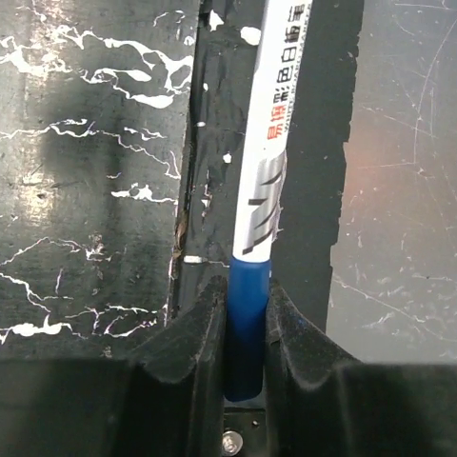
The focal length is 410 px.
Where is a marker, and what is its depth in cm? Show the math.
Position in the image: (248, 286)
Endpoints: (238, 196), (278, 201)
Size in pixels = sqrt((278 - 238)^2 + (201 - 196)^2) = 40 px
True size: about 1.0 cm
Distance = focal length * true size / size in pixels = 410 * 1.0 / 40 = 10.2 cm
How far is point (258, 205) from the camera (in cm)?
10.2
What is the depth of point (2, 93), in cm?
25.3
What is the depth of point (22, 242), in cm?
26.3
